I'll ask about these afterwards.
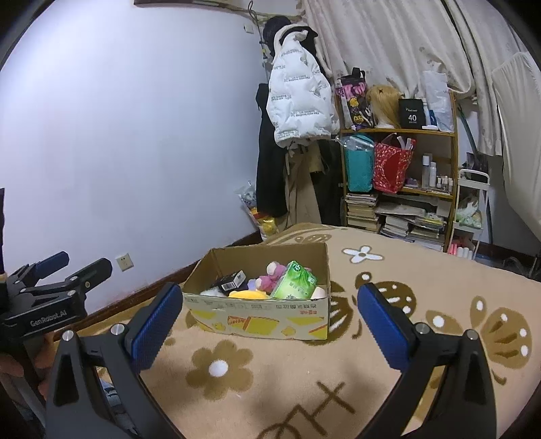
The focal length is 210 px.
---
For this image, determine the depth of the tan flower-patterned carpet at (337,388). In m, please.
0.219 metres
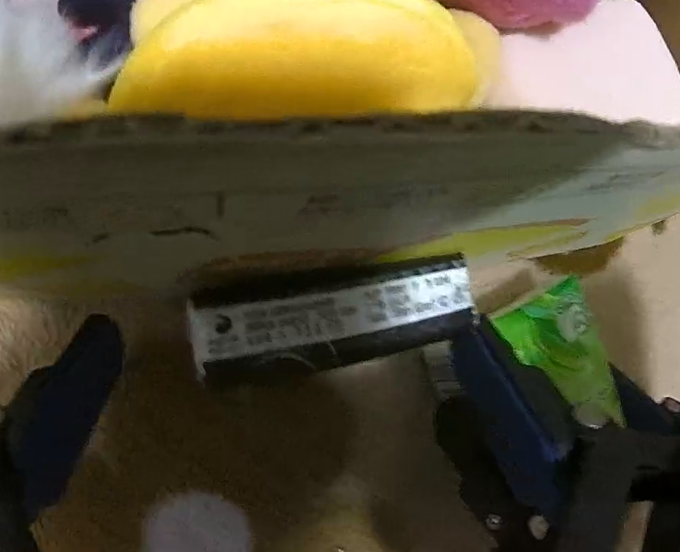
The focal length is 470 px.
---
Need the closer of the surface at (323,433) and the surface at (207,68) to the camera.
the surface at (207,68)
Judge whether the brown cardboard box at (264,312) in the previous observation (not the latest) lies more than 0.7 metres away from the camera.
no
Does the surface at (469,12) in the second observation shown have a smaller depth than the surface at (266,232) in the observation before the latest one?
yes
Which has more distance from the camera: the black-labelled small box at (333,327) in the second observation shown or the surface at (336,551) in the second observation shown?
the surface at (336,551) in the second observation shown
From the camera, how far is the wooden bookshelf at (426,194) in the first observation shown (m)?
0.864 metres
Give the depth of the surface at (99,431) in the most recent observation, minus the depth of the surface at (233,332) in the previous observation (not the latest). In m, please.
-0.224 metres
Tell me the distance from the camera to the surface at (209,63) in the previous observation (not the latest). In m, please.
1.035 metres
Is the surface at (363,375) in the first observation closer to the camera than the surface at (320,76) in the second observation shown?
no
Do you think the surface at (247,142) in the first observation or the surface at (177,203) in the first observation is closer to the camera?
the surface at (177,203) in the first observation
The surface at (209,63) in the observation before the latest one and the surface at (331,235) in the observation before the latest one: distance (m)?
1.307 metres
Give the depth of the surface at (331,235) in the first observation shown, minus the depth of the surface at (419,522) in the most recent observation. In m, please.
0.505 metres
